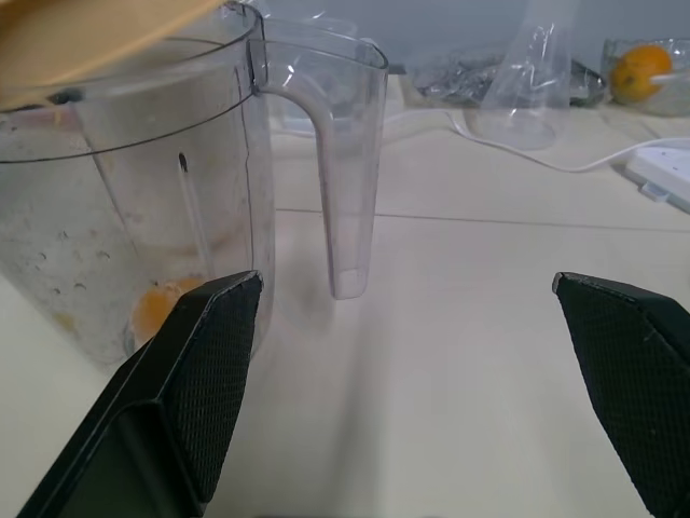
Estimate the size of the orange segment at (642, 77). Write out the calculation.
Real size ≈ 6.2 cm
Endpoints: (626, 53), (653, 93)
Size in pixels = sqrt((653 - 626)^2 + (93 - 53)^2) = 48 px
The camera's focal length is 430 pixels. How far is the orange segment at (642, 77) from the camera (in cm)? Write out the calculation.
Depth = focal length * real size / size in pixels = 430 * 6.2 / 48 = 55.5 cm
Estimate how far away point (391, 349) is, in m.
0.258
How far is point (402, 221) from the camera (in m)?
0.354
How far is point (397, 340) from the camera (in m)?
0.263
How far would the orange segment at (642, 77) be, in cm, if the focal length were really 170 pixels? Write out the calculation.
Depth = focal length * real size / size in pixels = 170 * 6.2 / 48 = 22.0 cm
